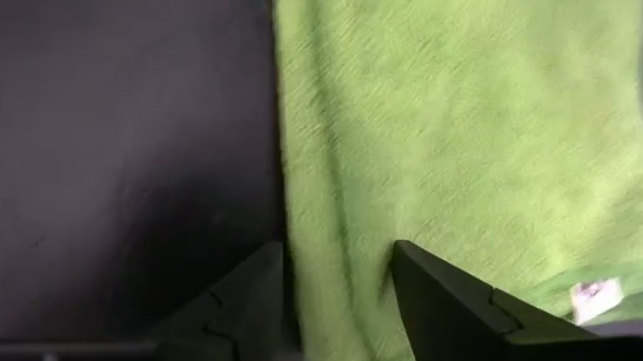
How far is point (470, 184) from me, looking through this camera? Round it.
14 cm

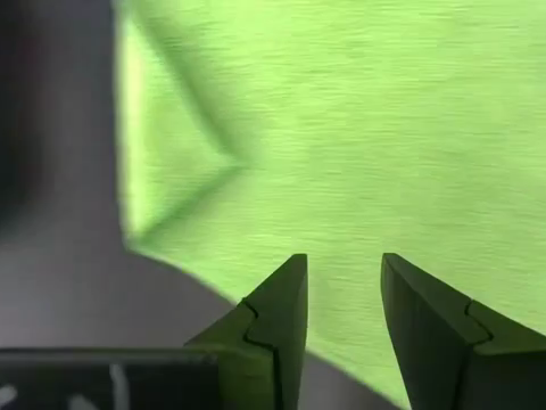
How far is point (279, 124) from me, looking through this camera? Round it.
14 cm

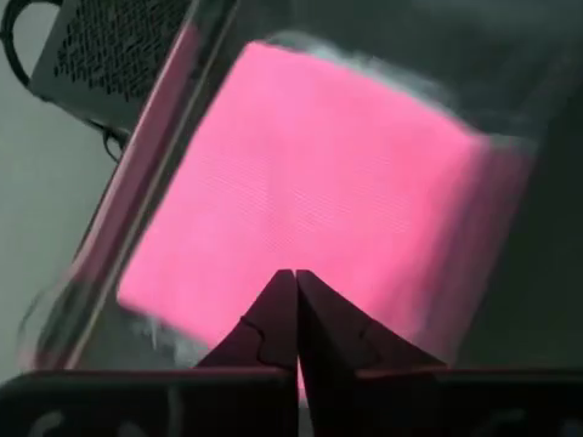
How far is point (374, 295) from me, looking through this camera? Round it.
21 cm

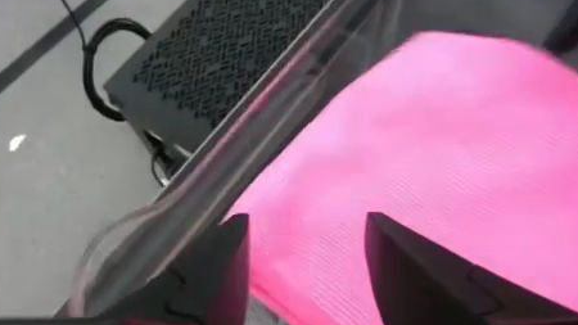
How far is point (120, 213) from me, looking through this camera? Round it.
111 cm

